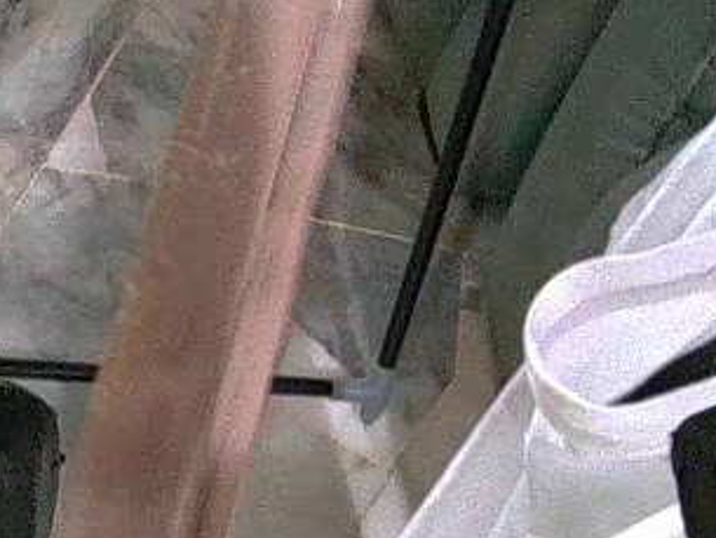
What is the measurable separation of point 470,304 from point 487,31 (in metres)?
0.360

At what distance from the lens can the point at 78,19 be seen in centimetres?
105.7

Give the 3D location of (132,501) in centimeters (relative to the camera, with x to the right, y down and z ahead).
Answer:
(-3.4, 3.5, 13.7)

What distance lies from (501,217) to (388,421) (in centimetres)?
22.9

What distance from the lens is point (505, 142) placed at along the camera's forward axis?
2.937ft

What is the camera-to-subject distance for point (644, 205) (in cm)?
39.1

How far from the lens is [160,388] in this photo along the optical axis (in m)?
0.144

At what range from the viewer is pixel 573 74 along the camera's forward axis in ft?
2.592

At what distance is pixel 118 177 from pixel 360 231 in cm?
25.0

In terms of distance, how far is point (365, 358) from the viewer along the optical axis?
0.894 meters

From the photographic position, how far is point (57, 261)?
0.861 metres

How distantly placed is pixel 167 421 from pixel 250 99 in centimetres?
5.8

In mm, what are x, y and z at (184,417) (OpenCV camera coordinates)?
(-27, 23, 143)

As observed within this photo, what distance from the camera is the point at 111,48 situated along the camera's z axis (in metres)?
1.047

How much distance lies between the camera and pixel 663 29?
669mm

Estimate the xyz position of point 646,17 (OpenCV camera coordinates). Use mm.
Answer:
(198, -172, 690)
